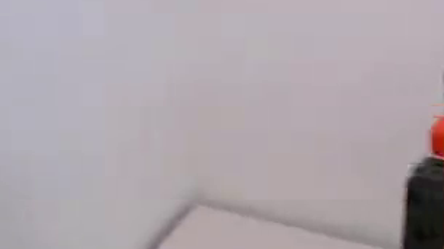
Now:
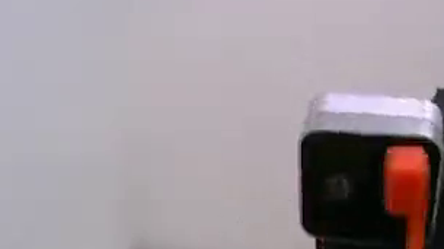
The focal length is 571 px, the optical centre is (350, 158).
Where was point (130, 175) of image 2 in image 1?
[193, 126]
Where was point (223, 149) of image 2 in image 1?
[286, 107]
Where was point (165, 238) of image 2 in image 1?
[221, 190]
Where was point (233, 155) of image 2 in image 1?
[295, 114]
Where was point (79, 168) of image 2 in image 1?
[149, 111]
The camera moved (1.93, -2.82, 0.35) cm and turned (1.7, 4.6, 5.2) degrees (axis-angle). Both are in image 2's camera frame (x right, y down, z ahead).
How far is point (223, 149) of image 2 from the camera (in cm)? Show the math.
In image 1: (286, 107)
Lens distortion: small
Corrected for the turn = (286, 107) rotated by (-1.7, -4.6, -5.2) degrees = (236, 132)
Parallax in y = 132 - 149 = -17 px
Pixels from centre = 132 - 158 = -26 px
Depth = (focal length * move down - pixels from centre * move ahead) / parallax = (571 * (-2.82) - (-26) * 0.35) / (-17) = (-1610.22 - (-9.1)) / (-17) = -1601.12 / (-17) = 94.2 cm
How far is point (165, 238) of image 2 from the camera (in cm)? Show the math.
In image 1: (221, 190)
Lens distortion: small
Corrected for the turn = (221, 190) rotated by (-1.7, -4.6, -5.2) degrees = (176, 222)
Parallax in y = 222 - 238 = -16 px
Pixels from centre = 222 - 158 = 64 px
Depth = (focal length * move down - pixels from centre * move ahead) / parallax = (571 * (-2.82) - 64 * 0.35) / (-16) = (-1610.22 - 22.4) / (-16) = -1632.62 / (-16) = 102.0 cm
